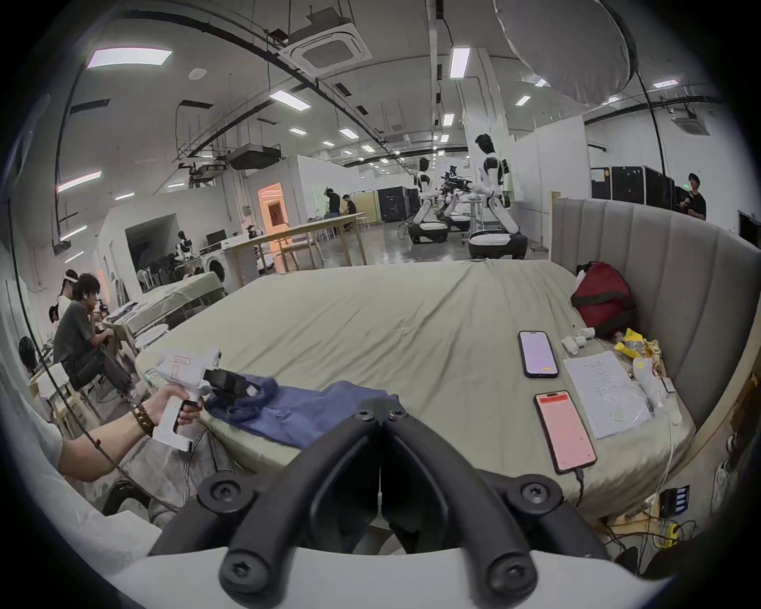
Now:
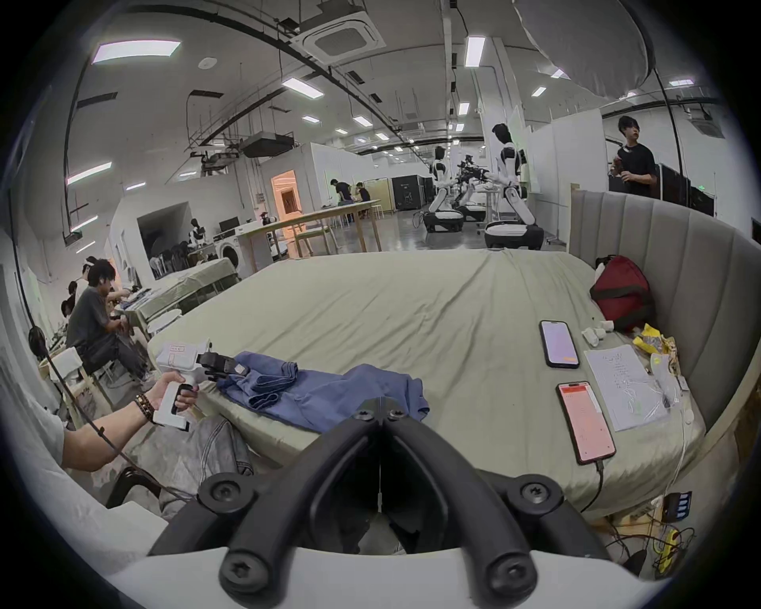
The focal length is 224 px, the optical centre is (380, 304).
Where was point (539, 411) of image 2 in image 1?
[516, 423]
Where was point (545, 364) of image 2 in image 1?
[523, 375]
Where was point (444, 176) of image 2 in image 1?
[428, 187]
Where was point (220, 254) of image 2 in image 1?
[207, 268]
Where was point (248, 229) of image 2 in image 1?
[234, 242]
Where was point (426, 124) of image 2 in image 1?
[411, 135]
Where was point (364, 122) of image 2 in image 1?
[350, 134]
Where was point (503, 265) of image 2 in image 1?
[484, 276]
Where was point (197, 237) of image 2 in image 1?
[184, 250]
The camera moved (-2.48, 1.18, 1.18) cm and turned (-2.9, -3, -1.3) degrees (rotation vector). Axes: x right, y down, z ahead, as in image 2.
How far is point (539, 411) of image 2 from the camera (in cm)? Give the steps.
In image 1: (516, 423)
Lens distortion: too large to triangulate
Estimated depth ≈ 29.0 cm
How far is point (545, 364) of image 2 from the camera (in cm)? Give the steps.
In image 1: (523, 375)
Lens distortion: too large to triangulate
Estimated depth ≈ 37.4 cm
